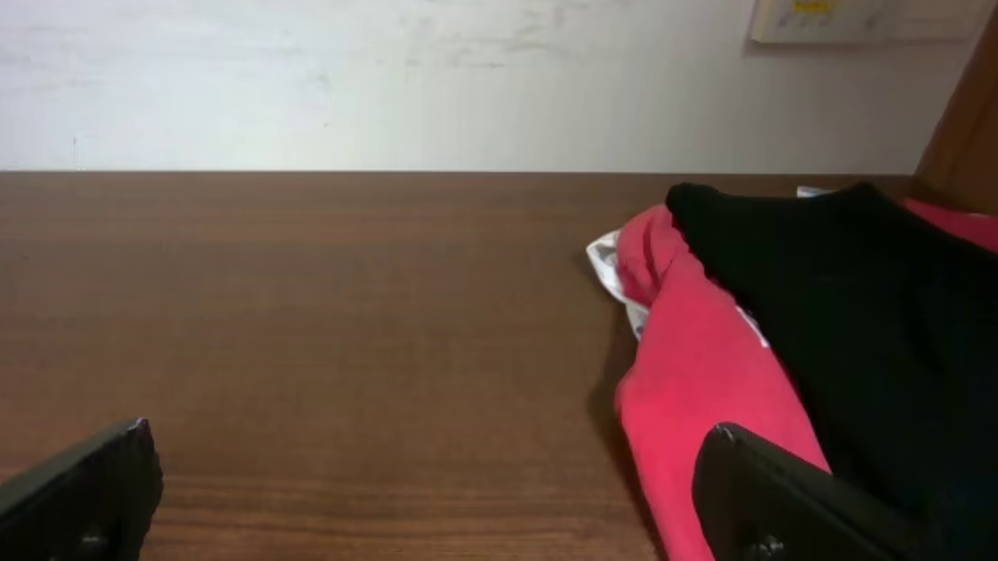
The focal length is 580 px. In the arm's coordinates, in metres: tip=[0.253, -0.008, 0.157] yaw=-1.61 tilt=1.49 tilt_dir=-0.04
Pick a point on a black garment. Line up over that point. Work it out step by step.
Black garment: at (862, 300)
Going straight down, the gripper lands: below the picture
Error right in the picture ≈ 0.302 m
Error up in the picture ≈ 0.264 m
Picture right, in the arm's axes = (cos(yaw), sin(yaw)) = (cos(-1.61), sin(-1.61)) = (-0.039, -0.999)
Picture up, in the arm's axes = (-sin(yaw), cos(yaw)) = (0.999, -0.039)
Move = error right × picture right + error up × picture up = 0.302 × (-0.039, -0.999) + 0.264 × (0.999, -0.039) = (0.252, -0.312) m
Goal = tip + move = (0.253, -0.008) + (0.252, -0.312) = (0.505, -0.320) m
Distance to move = √(0.252² + (-0.312)²) = 0.401 m
Already lined up (within 0.02 m)? 0.401 ≥ 0.02, so no
